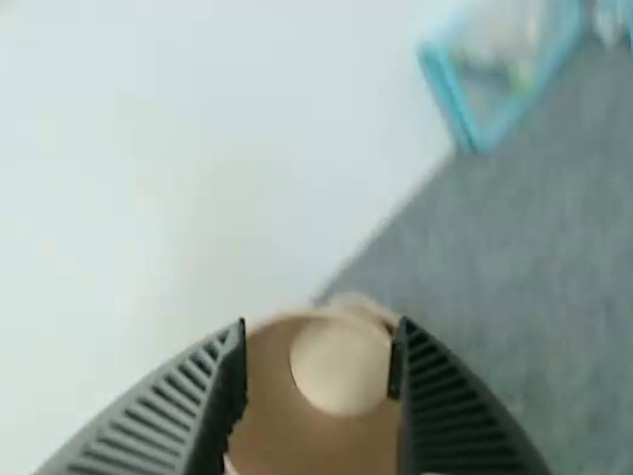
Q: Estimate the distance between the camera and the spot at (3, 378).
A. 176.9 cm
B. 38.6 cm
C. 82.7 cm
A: B
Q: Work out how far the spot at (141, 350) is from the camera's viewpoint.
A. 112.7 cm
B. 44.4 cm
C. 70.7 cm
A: B
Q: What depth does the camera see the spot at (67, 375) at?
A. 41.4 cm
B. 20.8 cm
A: A
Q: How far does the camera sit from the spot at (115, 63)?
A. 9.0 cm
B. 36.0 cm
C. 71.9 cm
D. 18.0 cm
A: B
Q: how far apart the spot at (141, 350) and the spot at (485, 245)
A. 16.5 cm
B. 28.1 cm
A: B
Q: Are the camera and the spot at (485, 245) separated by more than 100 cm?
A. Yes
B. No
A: B
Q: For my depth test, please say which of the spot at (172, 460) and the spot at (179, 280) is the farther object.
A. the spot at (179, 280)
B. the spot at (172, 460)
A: A
